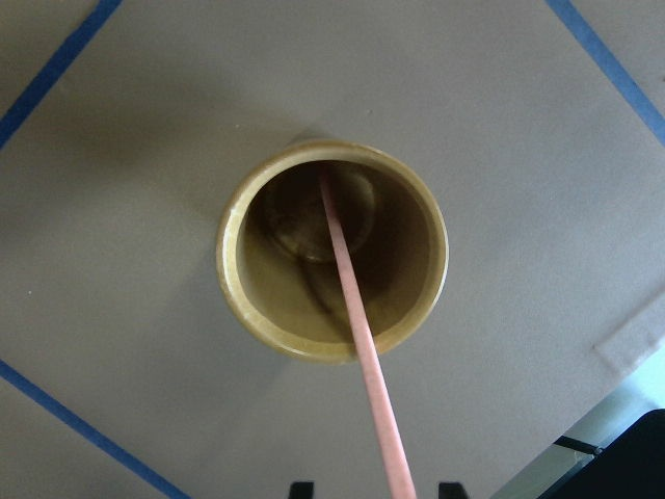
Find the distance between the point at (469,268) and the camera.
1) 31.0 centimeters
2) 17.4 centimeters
1) 31.0 centimeters
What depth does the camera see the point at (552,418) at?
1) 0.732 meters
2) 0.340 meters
2) 0.340 meters
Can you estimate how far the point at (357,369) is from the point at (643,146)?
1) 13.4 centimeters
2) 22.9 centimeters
2) 22.9 centimeters
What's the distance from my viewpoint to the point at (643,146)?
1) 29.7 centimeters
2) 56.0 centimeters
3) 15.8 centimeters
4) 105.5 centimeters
1) 29.7 centimeters
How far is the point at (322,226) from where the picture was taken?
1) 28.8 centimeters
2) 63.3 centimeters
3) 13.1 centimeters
1) 28.8 centimeters
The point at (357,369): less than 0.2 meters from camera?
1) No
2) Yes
1) No
